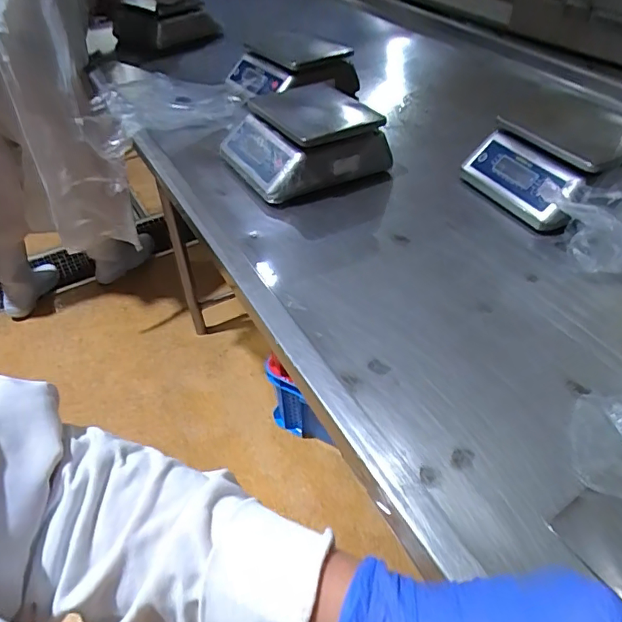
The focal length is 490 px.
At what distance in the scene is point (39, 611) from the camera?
0.758 ft

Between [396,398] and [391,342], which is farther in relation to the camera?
[391,342]

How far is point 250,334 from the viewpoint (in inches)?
68.27

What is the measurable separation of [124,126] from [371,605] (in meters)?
1.119

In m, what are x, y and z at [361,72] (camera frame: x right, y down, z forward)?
(0.142, -0.665, 1.363)

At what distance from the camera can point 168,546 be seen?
0.721 ft

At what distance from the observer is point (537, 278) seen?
0.775 meters

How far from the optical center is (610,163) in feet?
2.641

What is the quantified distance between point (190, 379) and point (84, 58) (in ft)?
3.249

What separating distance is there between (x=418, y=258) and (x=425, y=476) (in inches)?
14.83

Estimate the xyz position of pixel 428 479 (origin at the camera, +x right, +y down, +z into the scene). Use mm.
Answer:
(126, 181, 526)

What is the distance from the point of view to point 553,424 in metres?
0.575

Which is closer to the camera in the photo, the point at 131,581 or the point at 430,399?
the point at 131,581

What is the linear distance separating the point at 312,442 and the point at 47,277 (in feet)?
4.436

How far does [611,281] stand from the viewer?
0.761 meters

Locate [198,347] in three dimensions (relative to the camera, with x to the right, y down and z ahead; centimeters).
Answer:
(-39.7, 12.8, 172.5)

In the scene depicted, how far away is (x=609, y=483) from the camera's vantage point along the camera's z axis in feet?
1.706

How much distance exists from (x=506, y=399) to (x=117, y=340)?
145.6 centimetres

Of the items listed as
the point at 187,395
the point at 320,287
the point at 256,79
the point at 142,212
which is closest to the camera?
the point at 320,287

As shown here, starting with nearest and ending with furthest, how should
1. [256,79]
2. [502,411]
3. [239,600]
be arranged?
[239,600] → [502,411] → [256,79]

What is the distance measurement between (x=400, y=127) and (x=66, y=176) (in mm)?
913

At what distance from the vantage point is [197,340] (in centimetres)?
175.0

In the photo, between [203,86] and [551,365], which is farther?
[203,86]
